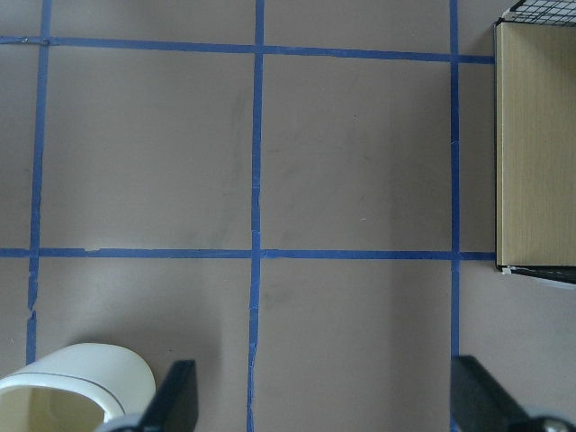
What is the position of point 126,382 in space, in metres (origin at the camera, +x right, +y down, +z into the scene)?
(-0.155, 0.157, 0.385)

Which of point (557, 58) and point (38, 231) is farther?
point (557, 58)

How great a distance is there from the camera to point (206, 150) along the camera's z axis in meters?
0.476

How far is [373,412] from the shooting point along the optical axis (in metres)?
0.482

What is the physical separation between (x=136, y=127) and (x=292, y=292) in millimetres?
258

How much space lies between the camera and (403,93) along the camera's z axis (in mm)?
495

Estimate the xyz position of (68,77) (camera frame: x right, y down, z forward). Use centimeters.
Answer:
(-25.2, -15.2, 46.6)

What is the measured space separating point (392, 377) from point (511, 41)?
419 millimetres

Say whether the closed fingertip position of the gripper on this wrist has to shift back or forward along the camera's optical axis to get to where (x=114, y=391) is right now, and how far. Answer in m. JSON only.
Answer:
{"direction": "forward", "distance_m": 0.193}

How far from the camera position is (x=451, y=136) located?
49.8 centimetres

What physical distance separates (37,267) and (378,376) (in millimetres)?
404

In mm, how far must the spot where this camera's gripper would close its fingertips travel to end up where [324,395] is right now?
353

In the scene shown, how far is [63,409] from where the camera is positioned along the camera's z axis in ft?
1.494

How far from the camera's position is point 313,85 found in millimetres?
487

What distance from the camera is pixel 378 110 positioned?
0.492 metres

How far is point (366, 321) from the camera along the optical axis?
484 millimetres

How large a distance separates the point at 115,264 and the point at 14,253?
0.110 m

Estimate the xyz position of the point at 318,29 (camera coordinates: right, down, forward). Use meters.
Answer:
(0.029, -0.217, 0.489)

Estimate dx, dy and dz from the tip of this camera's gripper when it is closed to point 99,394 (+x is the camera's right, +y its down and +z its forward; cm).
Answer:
(-16.7, 8.6, 17.4)

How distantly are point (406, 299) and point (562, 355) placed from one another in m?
0.207

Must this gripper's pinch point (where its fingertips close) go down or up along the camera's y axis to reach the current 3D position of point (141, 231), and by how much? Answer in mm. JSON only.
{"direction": "up", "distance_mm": 39}

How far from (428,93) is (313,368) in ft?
1.153

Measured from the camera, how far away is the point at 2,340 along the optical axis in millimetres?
454
